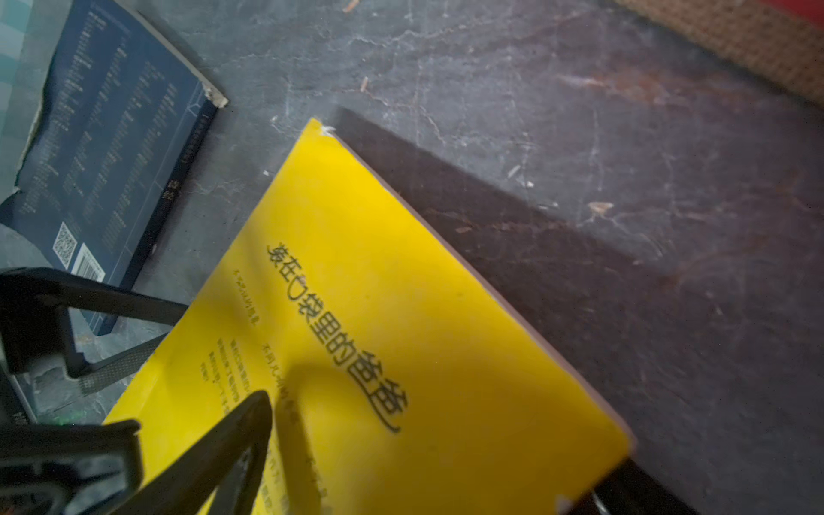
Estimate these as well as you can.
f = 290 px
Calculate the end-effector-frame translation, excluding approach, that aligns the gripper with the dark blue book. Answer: Left 7.3 in, up 3.2 in
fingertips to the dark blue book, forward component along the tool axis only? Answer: Around 5.8 in
